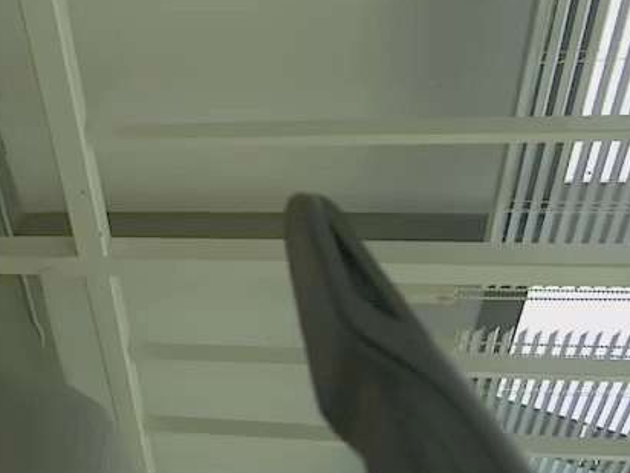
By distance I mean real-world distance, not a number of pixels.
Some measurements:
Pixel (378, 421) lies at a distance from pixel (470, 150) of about forty-five inches.
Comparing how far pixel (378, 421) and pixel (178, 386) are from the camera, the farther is pixel (178, 386).
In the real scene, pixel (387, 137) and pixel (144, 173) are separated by nineteen inches, point to point.
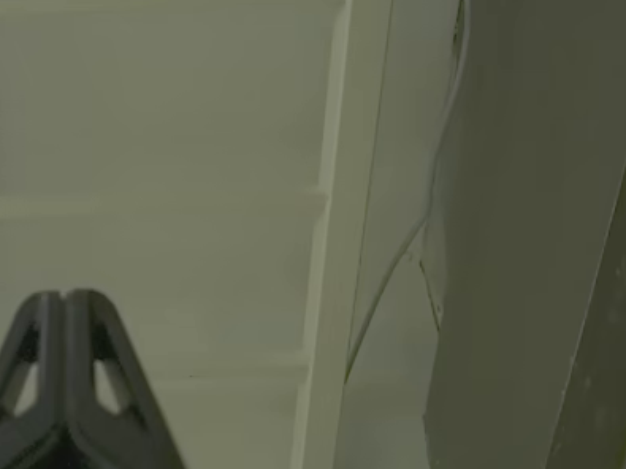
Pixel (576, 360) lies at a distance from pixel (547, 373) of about two inches.
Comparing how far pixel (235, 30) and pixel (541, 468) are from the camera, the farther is pixel (235, 30).
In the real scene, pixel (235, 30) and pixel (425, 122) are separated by ten inches, point to point.
